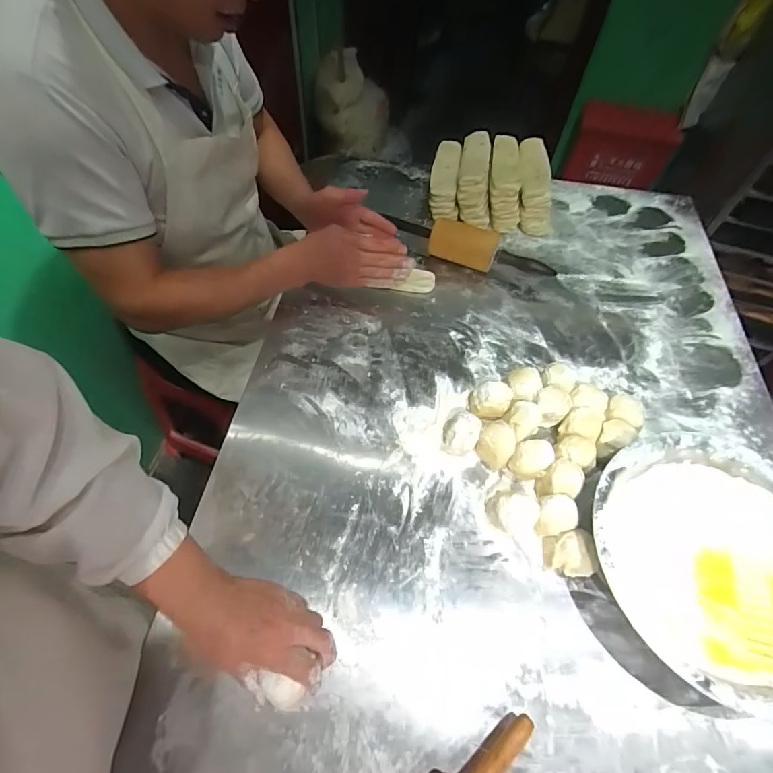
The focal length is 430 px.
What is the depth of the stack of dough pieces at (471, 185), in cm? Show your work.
Edge pixels: (474, 131), (473, 225)
Real size ≈ 18.9 cm
Size in the image = √((474 - 473)² + (225 - 131)²) = 94 px
Depth = focal length · real size / size in the image = 430 · 18.9 / 94 = 86.5 cm
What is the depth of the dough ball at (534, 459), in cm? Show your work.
Edge pixels: (509, 459), (554, 459)
Real size ≈ 6.0 cm
Size in the image = 554 - 509 = 45 px
Depth = focal length · real size / size in the image = 430 · 6.0 / 45 = 57.3 cm
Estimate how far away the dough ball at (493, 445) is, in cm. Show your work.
Edge pixels: (496, 420), (496, 470)
Real size ≈ 6.8 cm
Size in the image = 470 - 420 = 50 px
Depth = focal length · real size / size in the image = 430 · 6.8 / 50 = 58.5 cm
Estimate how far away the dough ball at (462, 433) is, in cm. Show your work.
Edge pixels: (462, 410), (462, 455)
Real size ≈ 6.1 cm
Size in the image = 455 - 410 = 45 px
Depth = focal length · real size / size in the image = 430 · 6.1 / 45 = 58.3 cm
